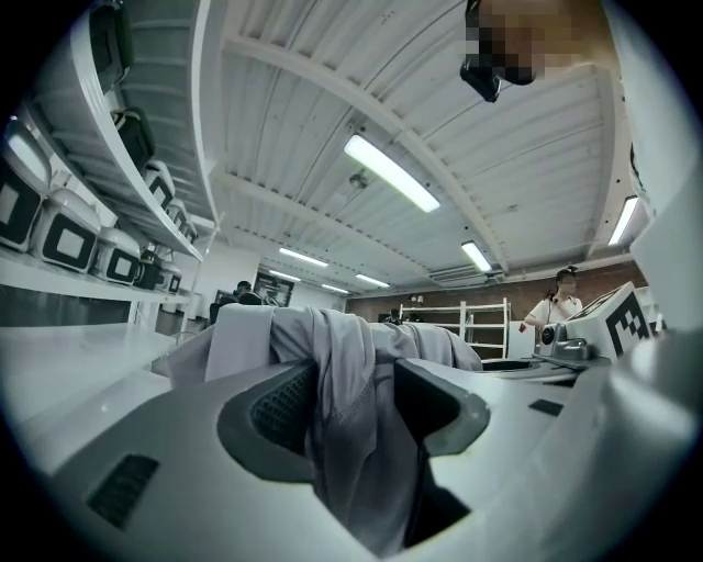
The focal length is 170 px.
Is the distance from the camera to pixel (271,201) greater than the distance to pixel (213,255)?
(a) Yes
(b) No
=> (b) No
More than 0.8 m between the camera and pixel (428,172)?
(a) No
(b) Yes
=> (b) Yes
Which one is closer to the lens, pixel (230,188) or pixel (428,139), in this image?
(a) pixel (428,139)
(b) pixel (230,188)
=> (a) pixel (428,139)
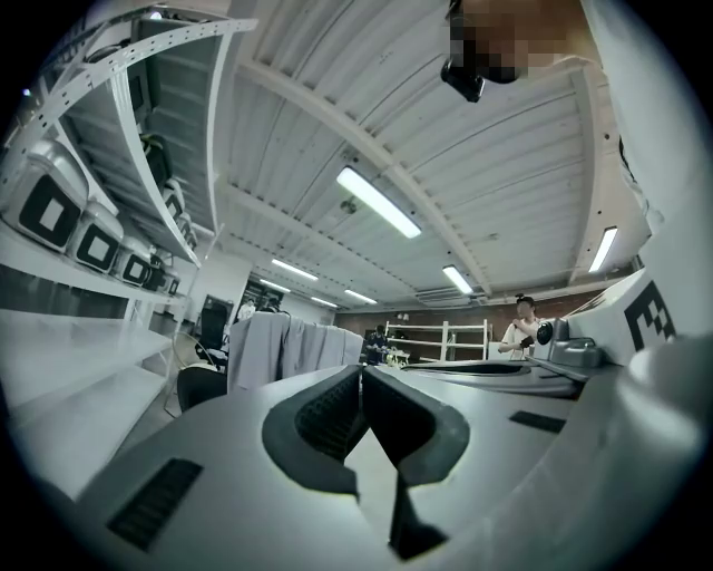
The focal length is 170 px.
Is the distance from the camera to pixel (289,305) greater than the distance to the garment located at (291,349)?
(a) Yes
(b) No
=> (a) Yes
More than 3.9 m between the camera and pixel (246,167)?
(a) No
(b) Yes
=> (a) No
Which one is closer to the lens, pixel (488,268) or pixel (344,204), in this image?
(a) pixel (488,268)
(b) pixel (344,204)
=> (b) pixel (344,204)
